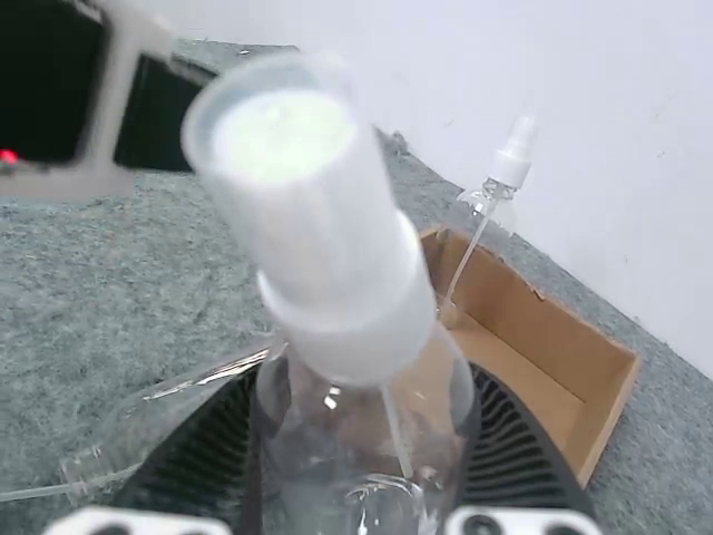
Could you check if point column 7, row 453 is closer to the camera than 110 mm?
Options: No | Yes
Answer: No
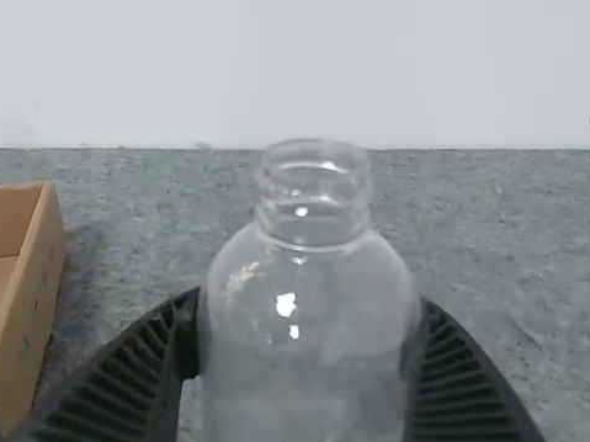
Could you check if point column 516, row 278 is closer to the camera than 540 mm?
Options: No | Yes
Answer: Yes
